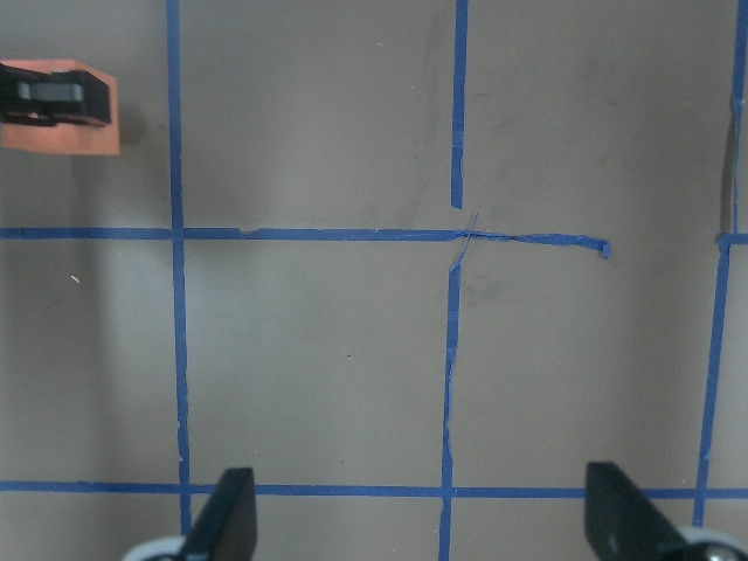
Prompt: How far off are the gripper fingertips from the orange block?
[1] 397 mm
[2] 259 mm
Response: 1

